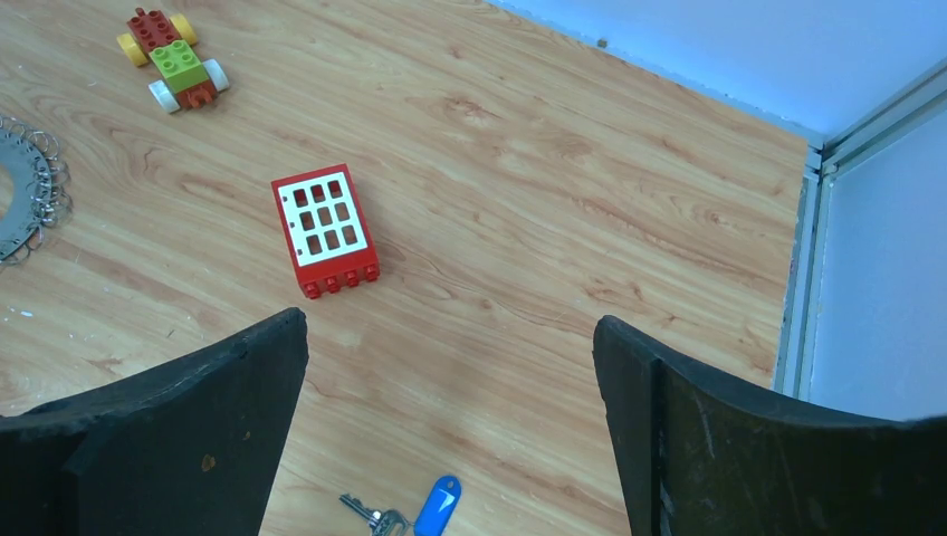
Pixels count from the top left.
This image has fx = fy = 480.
(1) I'm curious, is the red block @ (x=333, y=256) narrower than 0.03 m? Return a boolean.
Solution: False
(2) If the robot picked up the blue-headed key @ (x=439, y=507), which way would it have to carry it in the image to reach the red block @ (x=333, y=256), down or up?
Solution: Up.
